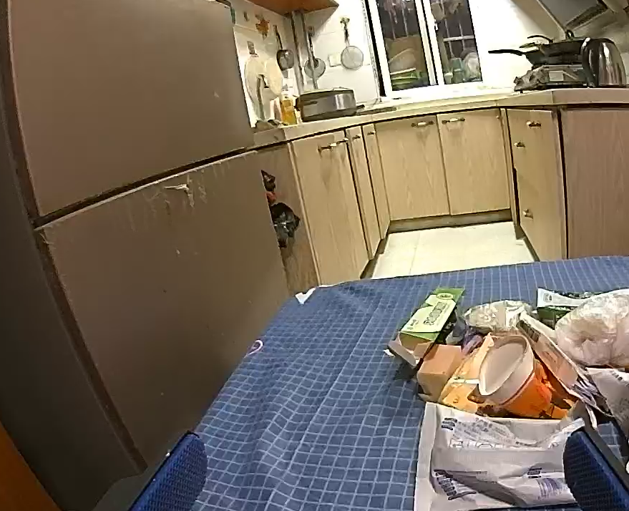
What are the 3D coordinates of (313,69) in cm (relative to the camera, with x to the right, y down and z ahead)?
(-4.2, -135.2, 299.9)

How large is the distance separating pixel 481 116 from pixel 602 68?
1.233m

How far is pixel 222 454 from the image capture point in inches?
14.56

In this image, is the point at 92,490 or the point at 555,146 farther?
the point at 555,146

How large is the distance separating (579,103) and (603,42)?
1.558 feet

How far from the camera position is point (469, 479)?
0.832 feet

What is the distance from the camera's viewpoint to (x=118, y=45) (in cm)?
55.8

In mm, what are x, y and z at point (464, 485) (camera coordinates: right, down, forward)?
(99, 157, 259)

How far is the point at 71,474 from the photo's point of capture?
63.1 cm

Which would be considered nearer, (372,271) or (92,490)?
(92,490)

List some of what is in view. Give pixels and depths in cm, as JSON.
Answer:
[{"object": "flat white wrapper", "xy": [492, 461], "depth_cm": 24.7}, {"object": "orange cup", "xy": [517, 376], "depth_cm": 27.6}]

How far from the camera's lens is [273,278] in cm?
98.8

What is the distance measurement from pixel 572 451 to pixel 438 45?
10.839 feet

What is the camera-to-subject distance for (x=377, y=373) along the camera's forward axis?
0.441 metres

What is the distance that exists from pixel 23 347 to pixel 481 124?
2570 millimetres

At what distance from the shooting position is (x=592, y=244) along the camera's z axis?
3.746 ft

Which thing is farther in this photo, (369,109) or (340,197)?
(369,109)

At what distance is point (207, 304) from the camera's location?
0.745 m
